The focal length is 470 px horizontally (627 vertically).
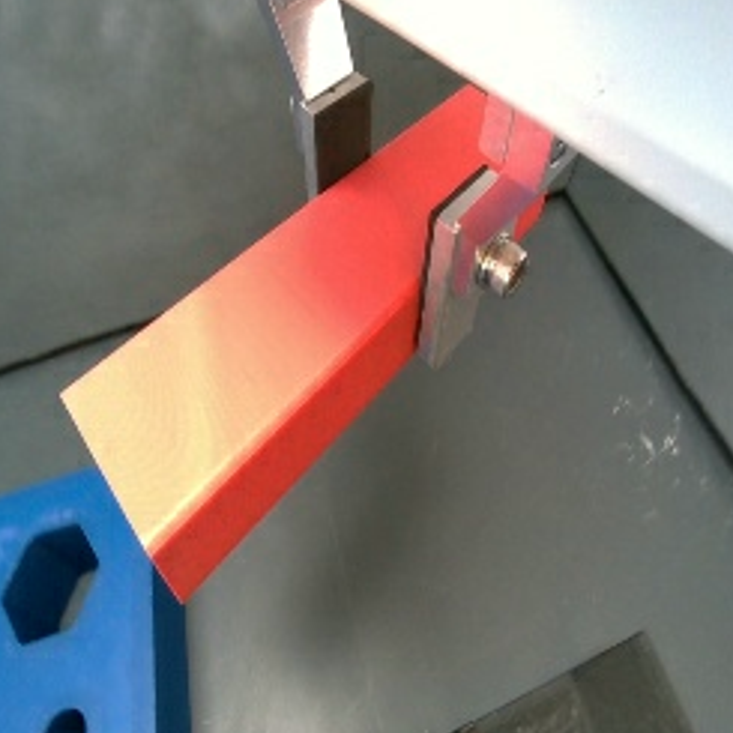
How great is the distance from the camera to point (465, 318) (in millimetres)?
136

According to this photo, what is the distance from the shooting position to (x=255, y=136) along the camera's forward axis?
33.2cm

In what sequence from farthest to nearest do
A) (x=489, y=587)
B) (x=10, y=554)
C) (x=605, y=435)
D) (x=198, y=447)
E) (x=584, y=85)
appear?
(x=605, y=435) > (x=489, y=587) > (x=10, y=554) > (x=198, y=447) > (x=584, y=85)

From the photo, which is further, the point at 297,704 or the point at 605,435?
the point at 605,435

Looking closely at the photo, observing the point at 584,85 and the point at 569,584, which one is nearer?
the point at 584,85

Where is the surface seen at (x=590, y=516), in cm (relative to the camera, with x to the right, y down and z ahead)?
(13.6, 6.8, 28.6)

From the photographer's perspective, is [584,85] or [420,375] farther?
[420,375]

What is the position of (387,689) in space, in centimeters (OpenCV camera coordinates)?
(1.1, 12.7, 24.4)

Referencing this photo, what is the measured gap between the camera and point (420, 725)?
0.237 m

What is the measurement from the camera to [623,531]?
282mm

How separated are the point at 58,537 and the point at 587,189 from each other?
16.14 inches

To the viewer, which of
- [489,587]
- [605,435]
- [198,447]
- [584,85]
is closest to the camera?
[584,85]

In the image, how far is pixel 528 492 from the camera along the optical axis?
0.292 meters

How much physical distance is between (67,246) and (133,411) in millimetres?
267

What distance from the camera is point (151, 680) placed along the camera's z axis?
7.83 inches

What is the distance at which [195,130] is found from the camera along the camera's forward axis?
323 mm

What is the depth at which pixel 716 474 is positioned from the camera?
0.980 feet

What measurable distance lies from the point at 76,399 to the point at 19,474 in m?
0.244

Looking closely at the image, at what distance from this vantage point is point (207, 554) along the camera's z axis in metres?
0.108

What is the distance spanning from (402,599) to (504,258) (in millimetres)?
189

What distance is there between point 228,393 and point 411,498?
19.7 centimetres

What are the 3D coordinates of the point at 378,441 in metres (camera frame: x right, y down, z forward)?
(0.008, 0.037, 0.306)

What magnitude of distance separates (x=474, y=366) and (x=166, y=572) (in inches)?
10.38
